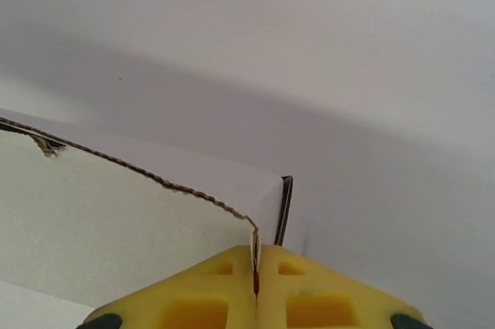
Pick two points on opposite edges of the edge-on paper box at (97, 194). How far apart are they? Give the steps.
Actual span: about 8.7 cm
Opposite edges: (72, 300), (112, 136)
Span in the image = sqrt((112 - 72)^2 + (300 - 136)^2) = 169 px
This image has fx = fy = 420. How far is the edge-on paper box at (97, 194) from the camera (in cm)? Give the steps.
Depth = focal length * actual span / span in the image = 420 * 8.7 / 169 = 21.6 cm
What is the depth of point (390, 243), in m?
0.19
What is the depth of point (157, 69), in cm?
25.4
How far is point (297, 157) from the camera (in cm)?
21.7
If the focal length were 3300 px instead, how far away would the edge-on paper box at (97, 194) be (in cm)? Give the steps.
Depth = focal length * actual span / span in the image = 3300 * 8.7 / 169 = 169.9 cm
